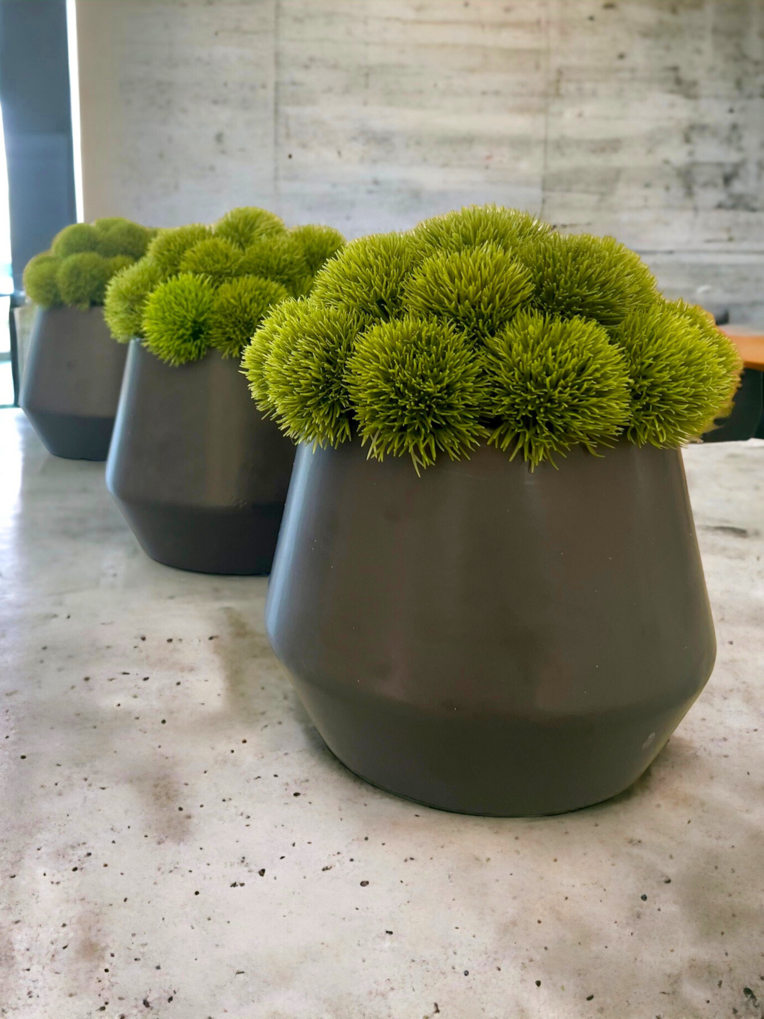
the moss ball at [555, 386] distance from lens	59 centimetres
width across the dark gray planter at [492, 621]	18 centimetres
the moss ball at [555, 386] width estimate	6 centimetres
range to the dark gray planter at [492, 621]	60 centimetres
